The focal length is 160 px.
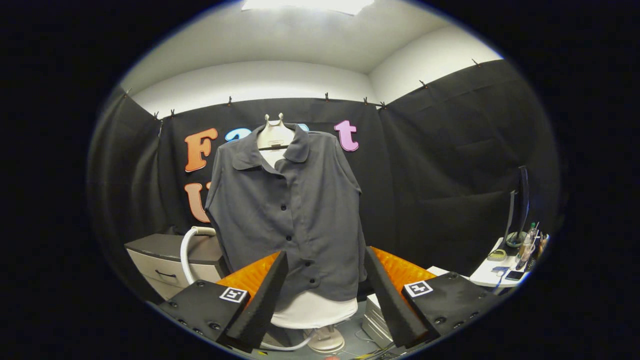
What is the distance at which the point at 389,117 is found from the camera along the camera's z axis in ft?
4.665

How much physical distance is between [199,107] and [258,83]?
0.746 meters

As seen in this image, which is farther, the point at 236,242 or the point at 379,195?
the point at 379,195

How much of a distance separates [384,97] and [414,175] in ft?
5.200

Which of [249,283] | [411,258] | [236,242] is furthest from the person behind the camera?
[411,258]

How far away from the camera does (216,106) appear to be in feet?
3.277

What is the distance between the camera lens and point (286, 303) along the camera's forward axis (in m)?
0.389

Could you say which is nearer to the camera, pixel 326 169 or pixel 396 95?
pixel 326 169

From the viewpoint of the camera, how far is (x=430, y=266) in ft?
3.291

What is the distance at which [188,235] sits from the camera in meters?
0.415

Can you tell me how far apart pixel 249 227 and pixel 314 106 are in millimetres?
1300

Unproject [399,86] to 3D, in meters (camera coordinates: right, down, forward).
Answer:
(1.028, -1.580, 1.665)

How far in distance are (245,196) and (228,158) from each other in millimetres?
148

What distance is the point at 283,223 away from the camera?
0.429 meters

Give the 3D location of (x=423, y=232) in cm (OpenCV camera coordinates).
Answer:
(81.5, 43.2, 112.7)

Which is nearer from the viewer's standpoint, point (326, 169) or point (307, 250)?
point (307, 250)

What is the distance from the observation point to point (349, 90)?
190.0 cm

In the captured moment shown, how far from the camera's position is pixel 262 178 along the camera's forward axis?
43.8 cm

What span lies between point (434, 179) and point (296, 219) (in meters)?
1.121

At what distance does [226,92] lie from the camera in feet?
4.050

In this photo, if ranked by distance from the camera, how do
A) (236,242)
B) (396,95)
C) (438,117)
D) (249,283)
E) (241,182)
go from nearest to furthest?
(249,283), (236,242), (241,182), (438,117), (396,95)

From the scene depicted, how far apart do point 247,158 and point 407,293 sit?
0.488 metres

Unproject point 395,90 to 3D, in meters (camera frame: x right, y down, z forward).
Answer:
(0.992, -1.535, 1.739)
